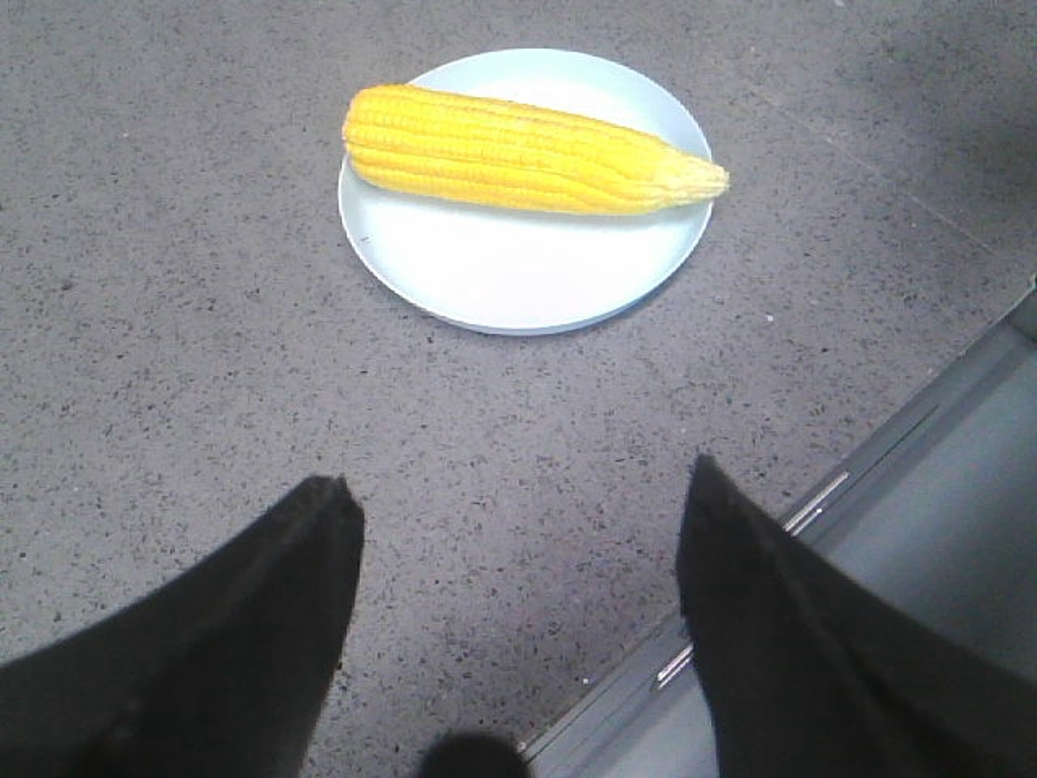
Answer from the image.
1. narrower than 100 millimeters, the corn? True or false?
true
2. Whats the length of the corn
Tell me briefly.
179 millimeters end to end.
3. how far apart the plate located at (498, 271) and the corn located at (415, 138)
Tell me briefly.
Straight line: 72 millimeters.
